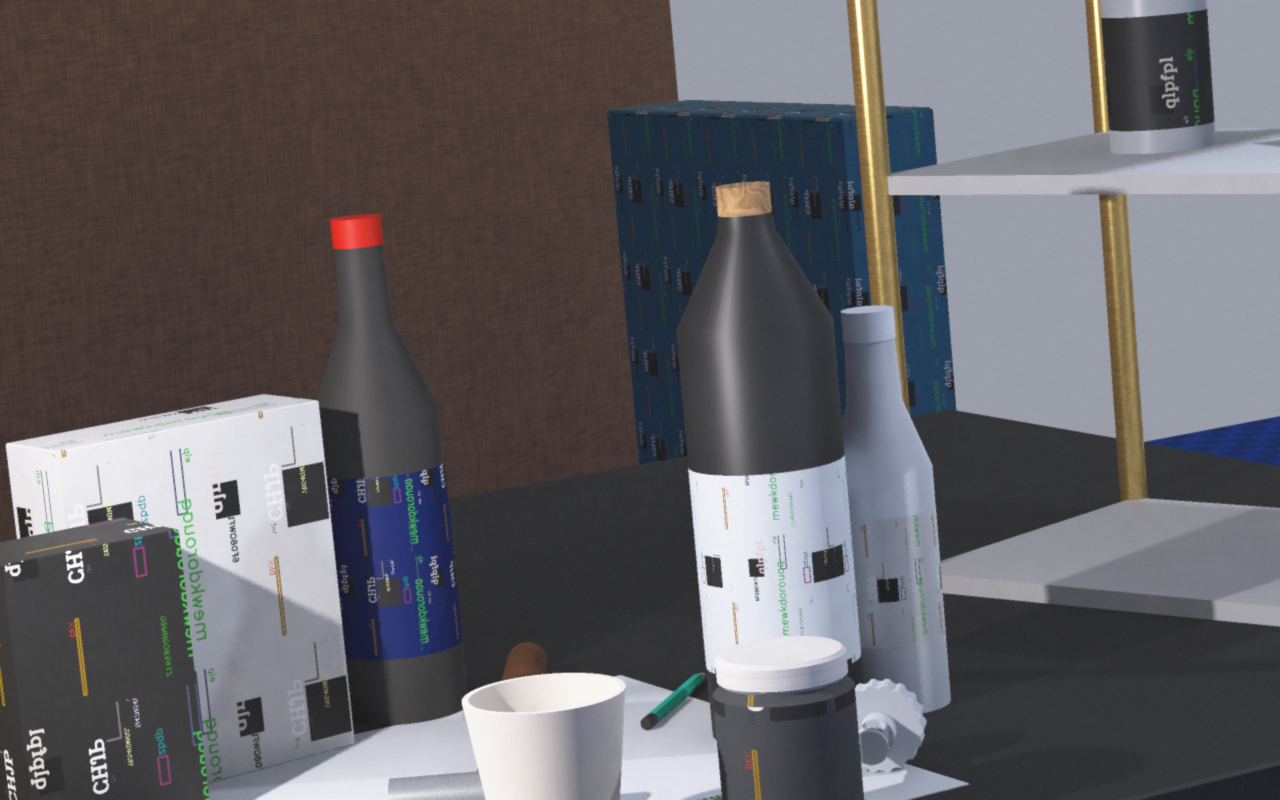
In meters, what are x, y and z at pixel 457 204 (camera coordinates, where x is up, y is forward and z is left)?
(0.365, 6.401, 0.341)

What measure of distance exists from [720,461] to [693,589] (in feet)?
1.552

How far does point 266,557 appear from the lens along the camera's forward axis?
196.1 centimetres

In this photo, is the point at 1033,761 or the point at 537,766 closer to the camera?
the point at 537,766

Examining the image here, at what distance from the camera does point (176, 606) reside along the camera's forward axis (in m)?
1.841

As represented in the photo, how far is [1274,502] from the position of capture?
247.2cm

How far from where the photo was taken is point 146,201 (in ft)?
18.565

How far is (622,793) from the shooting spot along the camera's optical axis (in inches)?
72.67

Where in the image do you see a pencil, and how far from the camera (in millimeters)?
(672, 701), 2015 millimeters

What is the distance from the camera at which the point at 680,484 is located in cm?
276.6

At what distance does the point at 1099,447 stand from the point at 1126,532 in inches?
16.19

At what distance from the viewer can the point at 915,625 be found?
1.952m

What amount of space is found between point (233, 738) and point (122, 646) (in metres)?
0.152

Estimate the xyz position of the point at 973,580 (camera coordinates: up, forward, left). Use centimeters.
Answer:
(-11.9, 225.2, -21.9)

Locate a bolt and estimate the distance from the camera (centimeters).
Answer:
[888, 724], 181.9 centimeters

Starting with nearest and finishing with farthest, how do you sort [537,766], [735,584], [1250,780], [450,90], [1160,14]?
[537,766]
[1250,780]
[735,584]
[1160,14]
[450,90]

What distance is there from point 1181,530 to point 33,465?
0.836 meters

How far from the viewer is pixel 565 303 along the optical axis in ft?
22.007

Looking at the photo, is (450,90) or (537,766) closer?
(537,766)
